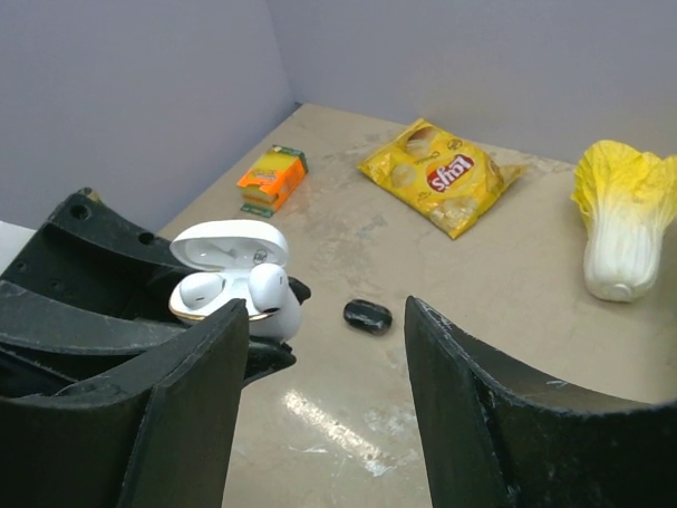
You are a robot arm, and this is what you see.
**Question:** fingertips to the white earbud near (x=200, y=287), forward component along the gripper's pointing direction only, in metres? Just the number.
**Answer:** 0.019

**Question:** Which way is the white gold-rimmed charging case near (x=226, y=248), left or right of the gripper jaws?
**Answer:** left

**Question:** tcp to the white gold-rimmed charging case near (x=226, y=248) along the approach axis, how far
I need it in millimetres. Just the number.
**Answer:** 35

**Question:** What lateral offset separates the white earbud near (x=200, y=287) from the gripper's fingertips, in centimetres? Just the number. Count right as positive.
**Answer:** -5.0

